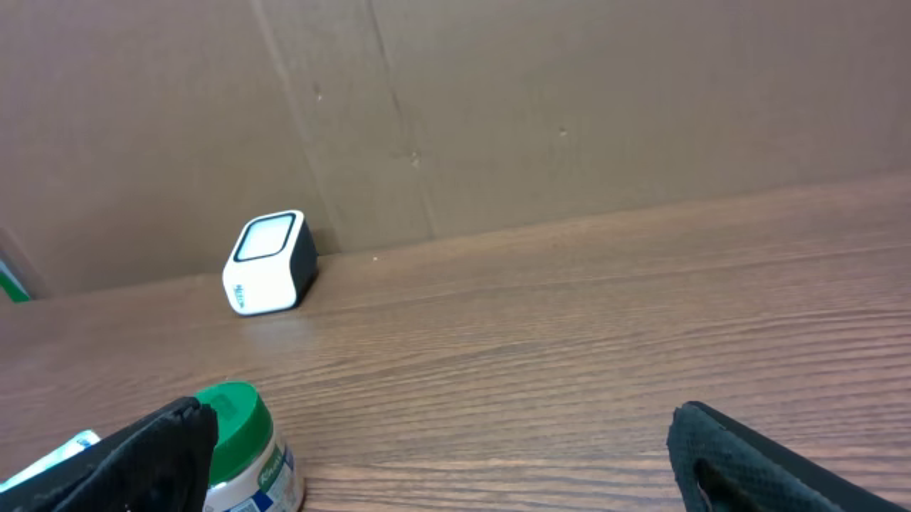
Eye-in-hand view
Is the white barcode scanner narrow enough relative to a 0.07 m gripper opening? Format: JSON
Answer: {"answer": false}
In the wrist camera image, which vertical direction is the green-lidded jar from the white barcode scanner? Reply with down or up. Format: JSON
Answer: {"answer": "down"}
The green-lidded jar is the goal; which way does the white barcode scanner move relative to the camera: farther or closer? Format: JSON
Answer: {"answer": "closer"}
